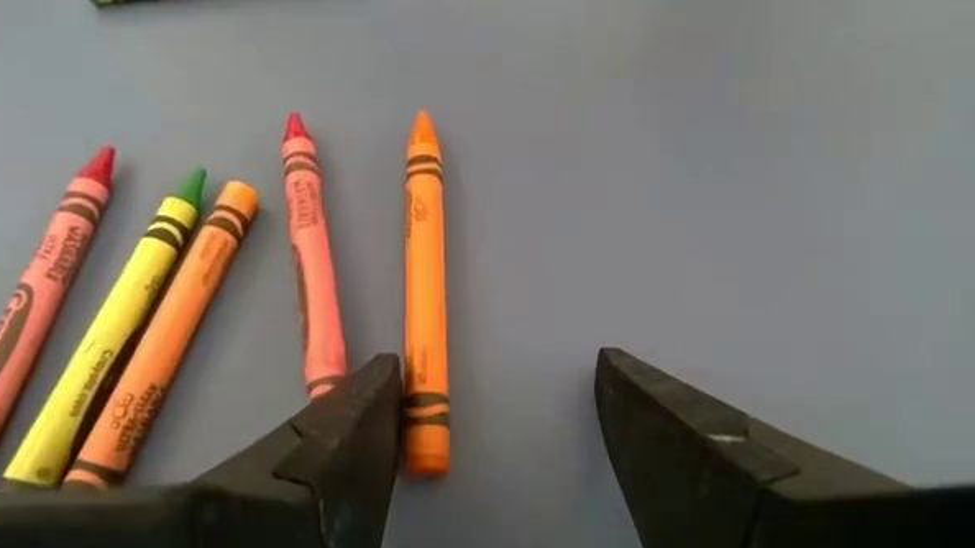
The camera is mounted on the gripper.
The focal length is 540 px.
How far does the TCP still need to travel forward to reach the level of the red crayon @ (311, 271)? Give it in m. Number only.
0.015

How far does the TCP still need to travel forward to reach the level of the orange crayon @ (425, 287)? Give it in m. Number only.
0.010

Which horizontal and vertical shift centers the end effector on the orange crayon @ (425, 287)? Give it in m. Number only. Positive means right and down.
[-0.016, -0.017]

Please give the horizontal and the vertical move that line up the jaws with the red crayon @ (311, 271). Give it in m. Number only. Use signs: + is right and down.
[-0.041, -0.019]

